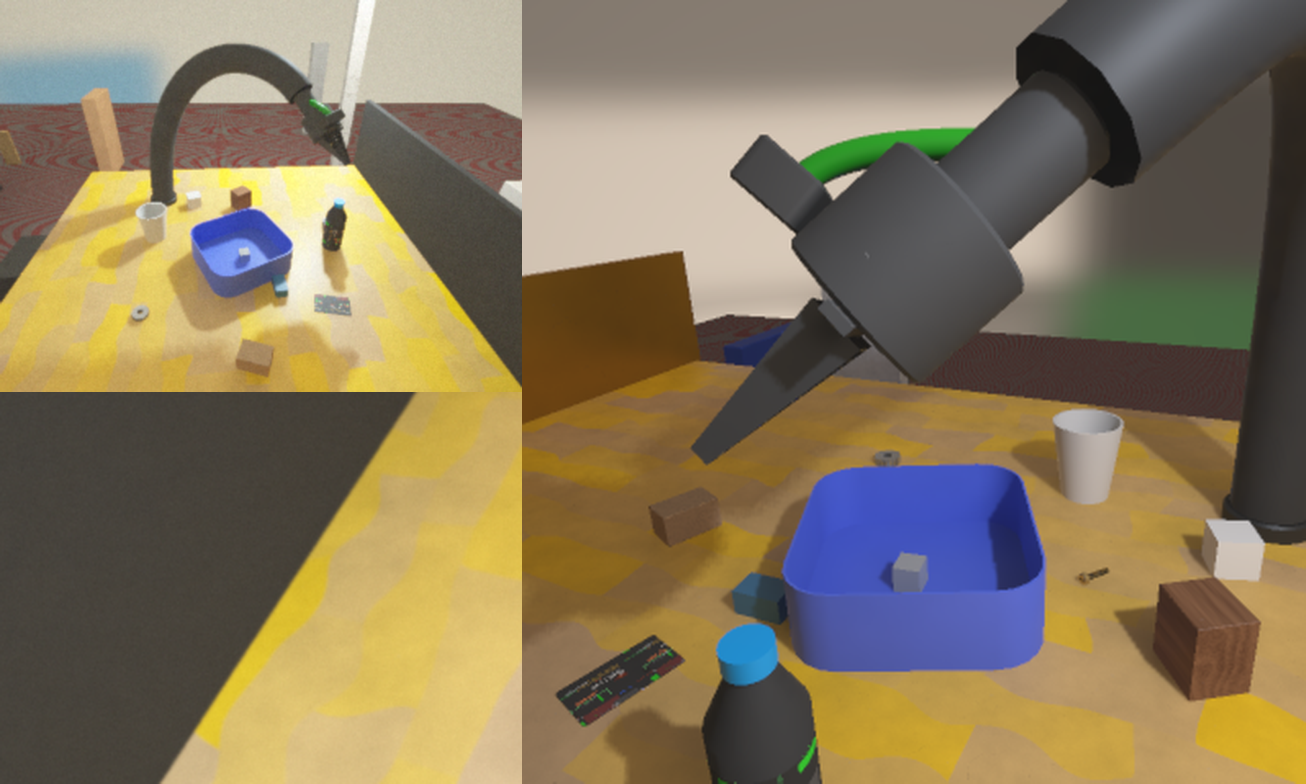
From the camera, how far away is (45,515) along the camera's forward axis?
0.356m

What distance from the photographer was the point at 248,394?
0.466m

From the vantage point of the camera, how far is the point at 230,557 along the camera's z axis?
478 millimetres

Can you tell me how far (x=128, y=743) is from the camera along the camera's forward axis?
0.428 meters

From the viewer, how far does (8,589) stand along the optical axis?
346 mm

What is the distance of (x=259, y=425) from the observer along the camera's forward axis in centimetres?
48.0

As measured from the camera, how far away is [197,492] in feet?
1.447

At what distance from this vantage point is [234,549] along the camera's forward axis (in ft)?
1.576
